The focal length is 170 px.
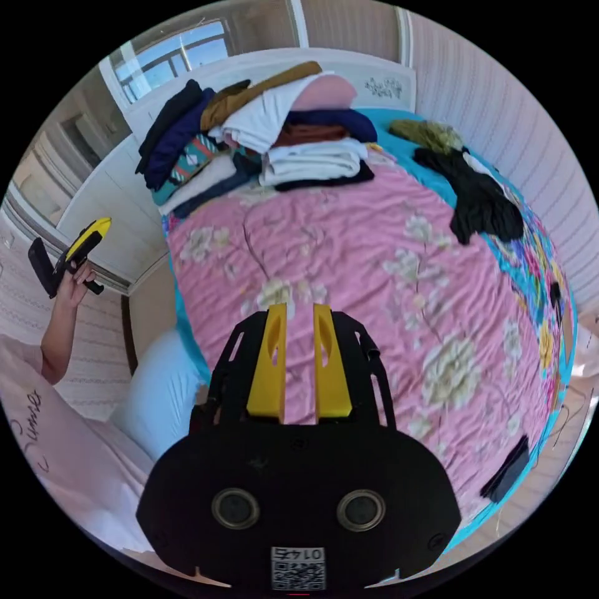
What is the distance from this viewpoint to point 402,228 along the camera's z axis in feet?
1.210

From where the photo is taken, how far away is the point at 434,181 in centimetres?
42.0

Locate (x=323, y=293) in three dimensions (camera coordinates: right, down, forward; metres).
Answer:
(0.043, -0.023, 0.339)

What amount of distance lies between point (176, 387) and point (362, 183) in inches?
28.17

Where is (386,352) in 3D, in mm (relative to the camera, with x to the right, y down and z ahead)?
(159, 87, 298)

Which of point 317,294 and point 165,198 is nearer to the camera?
point 317,294

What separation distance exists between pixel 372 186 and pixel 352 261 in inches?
10.74

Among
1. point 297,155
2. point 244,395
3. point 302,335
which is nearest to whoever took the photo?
point 244,395

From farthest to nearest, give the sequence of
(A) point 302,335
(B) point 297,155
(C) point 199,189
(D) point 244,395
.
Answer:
(C) point 199,189
(B) point 297,155
(A) point 302,335
(D) point 244,395

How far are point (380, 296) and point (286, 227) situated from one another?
0.268m

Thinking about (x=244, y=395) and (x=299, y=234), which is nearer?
(x=244, y=395)

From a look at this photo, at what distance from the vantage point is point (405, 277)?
1.103ft

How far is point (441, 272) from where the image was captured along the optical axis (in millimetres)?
325

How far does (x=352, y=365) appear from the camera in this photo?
0.074 m

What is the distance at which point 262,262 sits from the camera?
1.220 feet

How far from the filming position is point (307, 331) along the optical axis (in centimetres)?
32.2

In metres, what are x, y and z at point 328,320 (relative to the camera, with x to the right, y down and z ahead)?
(0.016, 0.009, 0.100)

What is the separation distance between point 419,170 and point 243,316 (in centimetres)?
77.2

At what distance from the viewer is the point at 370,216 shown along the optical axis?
38.5cm

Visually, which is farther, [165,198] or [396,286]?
[165,198]

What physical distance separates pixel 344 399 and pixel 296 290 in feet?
0.959

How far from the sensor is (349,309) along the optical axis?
12.91 inches

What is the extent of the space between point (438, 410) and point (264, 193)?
69.6 centimetres
